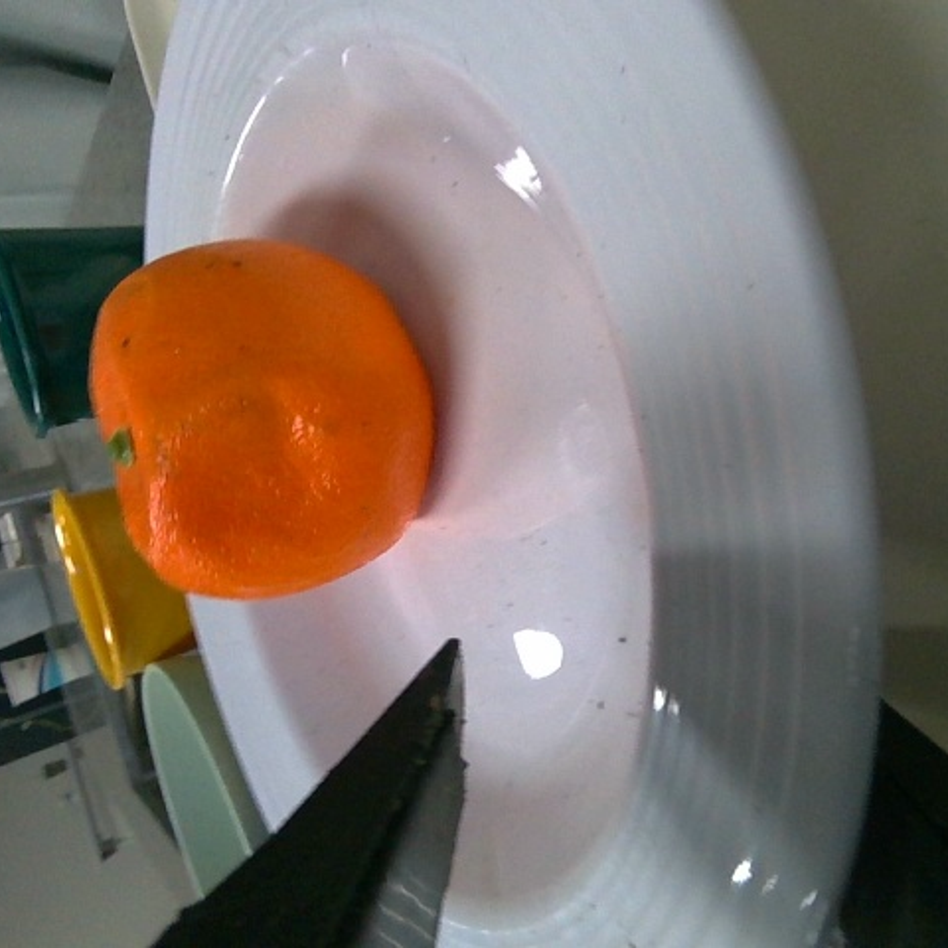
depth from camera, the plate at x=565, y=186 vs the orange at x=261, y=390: closer
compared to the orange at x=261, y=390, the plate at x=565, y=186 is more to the right in this shot.
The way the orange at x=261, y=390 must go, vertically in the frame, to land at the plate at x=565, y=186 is up.
